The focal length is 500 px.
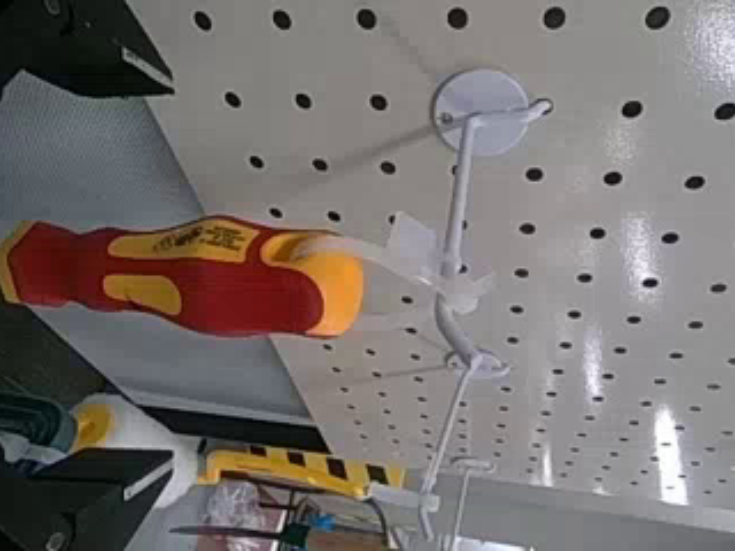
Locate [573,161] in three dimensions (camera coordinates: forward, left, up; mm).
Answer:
(179, -76, 42)

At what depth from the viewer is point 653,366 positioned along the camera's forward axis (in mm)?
263

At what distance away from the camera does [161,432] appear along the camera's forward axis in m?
0.294

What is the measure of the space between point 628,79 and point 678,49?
16 millimetres

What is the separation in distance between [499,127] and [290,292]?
102 mm

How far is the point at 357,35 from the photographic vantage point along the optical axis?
6.46 inches

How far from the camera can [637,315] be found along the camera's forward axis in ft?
0.770

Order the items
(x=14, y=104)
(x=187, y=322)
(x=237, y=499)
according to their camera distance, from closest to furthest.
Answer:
(x=187, y=322)
(x=14, y=104)
(x=237, y=499)

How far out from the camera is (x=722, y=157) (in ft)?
0.532

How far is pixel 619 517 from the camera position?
2018 millimetres

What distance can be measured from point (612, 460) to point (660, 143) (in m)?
0.293

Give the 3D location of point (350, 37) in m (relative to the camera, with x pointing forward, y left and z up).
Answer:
(0.166, 0.005, 0.078)

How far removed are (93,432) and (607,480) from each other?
38.1 cm

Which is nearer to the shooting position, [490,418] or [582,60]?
[582,60]

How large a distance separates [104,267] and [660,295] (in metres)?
0.221

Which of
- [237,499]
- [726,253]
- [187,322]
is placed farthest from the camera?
[237,499]

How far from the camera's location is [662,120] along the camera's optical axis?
15.8 cm

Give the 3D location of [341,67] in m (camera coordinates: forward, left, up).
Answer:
(0.174, 0.009, 0.072)

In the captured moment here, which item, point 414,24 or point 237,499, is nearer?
point 414,24

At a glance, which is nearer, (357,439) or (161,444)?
(161,444)

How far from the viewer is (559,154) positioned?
0.584 ft

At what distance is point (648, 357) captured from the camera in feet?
0.846

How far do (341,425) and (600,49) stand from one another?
35.5cm
